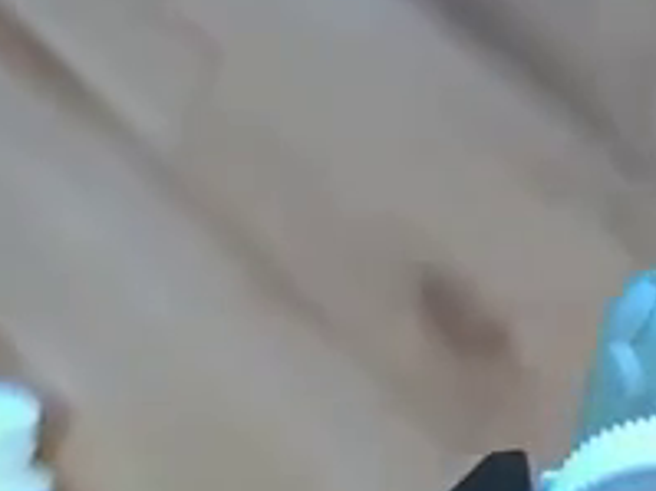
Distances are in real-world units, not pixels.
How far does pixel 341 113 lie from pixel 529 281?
75 millimetres

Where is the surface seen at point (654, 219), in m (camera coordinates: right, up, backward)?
(0.086, 0.007, -0.272)

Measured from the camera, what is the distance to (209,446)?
35.5cm

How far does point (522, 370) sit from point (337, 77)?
0.101 m

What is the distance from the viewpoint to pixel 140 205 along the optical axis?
1.189 feet

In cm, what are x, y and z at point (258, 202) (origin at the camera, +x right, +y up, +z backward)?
(-1.9, 1.3, -33.8)

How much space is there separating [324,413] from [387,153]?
0.268 ft

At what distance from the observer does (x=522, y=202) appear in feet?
0.957

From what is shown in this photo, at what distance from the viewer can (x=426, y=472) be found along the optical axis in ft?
1.027

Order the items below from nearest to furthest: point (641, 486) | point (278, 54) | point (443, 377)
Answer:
point (641, 486) < point (443, 377) < point (278, 54)

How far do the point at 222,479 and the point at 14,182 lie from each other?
4.86 inches

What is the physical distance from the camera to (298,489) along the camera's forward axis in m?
0.338

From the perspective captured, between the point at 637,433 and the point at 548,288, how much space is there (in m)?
0.207

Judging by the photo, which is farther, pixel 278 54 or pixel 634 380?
pixel 278 54

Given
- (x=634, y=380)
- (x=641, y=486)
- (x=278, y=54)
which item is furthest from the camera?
(x=278, y=54)

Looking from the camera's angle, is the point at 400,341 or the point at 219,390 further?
the point at 219,390

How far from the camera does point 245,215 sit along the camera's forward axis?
1.119ft

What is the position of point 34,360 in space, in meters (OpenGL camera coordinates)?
(-0.097, -0.040, -0.391)

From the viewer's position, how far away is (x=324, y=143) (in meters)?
0.324

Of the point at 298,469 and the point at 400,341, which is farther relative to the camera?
the point at 298,469

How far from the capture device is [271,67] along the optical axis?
0.332 m

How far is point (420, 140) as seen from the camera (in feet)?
1.009

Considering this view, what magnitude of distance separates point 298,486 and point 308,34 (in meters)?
0.137
